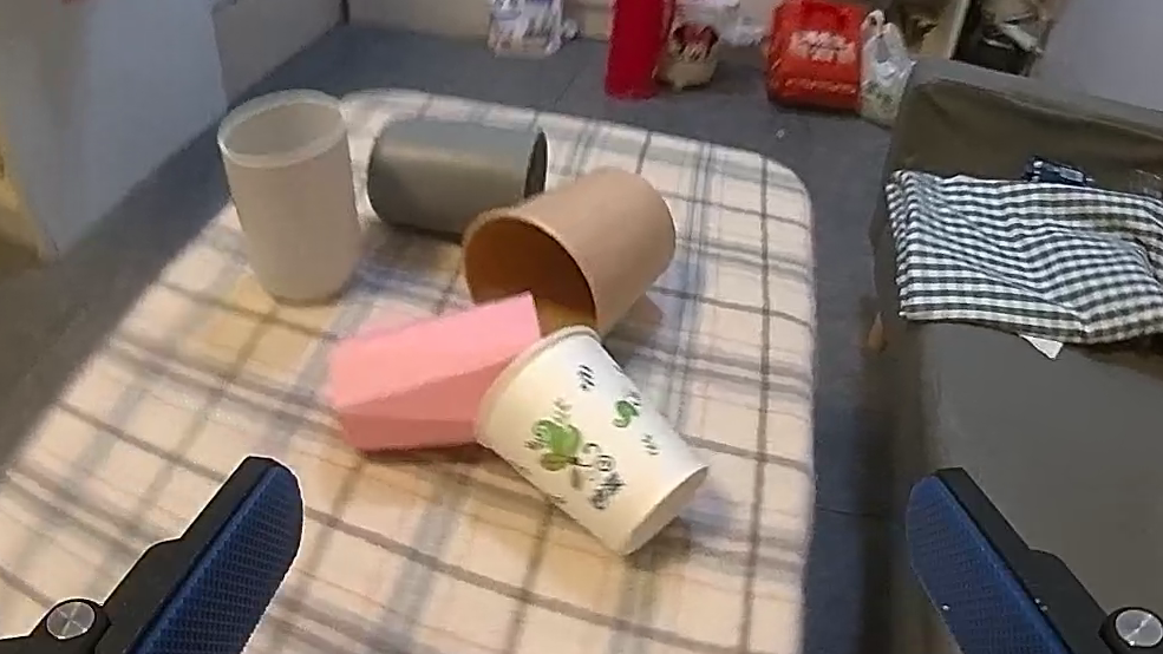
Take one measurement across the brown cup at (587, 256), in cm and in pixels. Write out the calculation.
Actual size ≈ 11.7 cm
Endpoints: (474, 300), (674, 223)
Size in pixels = √((674 - 474)² + (300 - 223)²) = 214 px
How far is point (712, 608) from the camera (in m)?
0.284
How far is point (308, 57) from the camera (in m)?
1.844
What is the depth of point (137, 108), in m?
1.265
